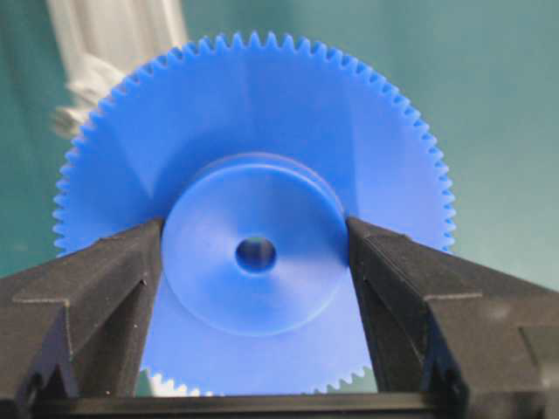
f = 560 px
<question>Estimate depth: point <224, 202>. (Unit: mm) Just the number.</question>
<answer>151</answer>
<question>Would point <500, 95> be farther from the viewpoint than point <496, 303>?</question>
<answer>yes</answer>
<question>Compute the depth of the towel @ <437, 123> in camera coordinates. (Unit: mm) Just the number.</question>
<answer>no towel in view</answer>
